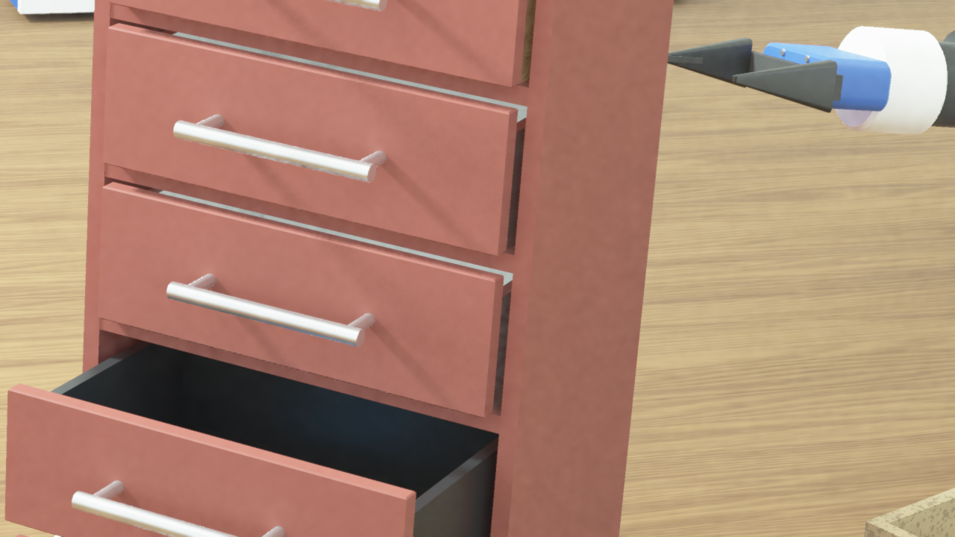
Along the camera's viewing axis, the spot at x=803, y=389 is 2.43 metres out.
Seen from the camera, the spot at x=343, y=365 lies at a depth of 1.79 metres.
Straight-line distance, the spot at x=803, y=389 to the spot at x=733, y=448: 0.15 metres.
Of the spot at x=733, y=448 and the spot at x=517, y=277, the shallower in depth is the spot at x=517, y=277.
